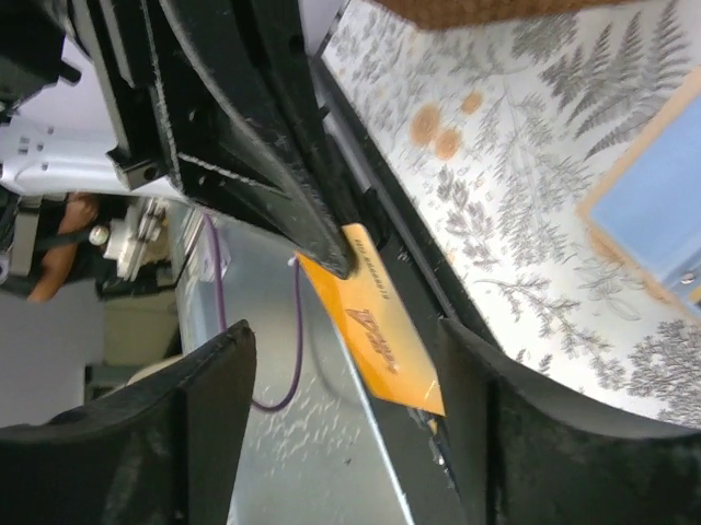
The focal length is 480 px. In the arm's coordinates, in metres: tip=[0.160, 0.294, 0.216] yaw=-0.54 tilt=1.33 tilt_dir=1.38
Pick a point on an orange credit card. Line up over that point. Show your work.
Orange credit card: pixel (365, 306)
Where the gripper would land: (650, 355)
Gap right in the image ≈ -0.025 m
Gap up in the image ≈ 0.013 m
Image right, in the arm's axes = (cos(yaw), sin(yaw)) = (cos(-0.54), sin(-0.54)) = (0.858, -0.514)
Image up, in the arm's axes = (-sin(yaw), cos(yaw)) = (0.514, 0.858)
Move = gap right × image right + gap up × image up = -0.025 × (0.858, -0.514) + 0.013 × (0.514, 0.858) = (-0.015, 0.024) m
Goal = tip + move = (0.160, 0.294) + (-0.015, 0.024) = (0.145, 0.318) m
Distance to move = √((-0.015)² + 0.024²) = 0.028 m
Lined up to begin with (within 0.02 m)? 0.028 ≥ 0.02, so no
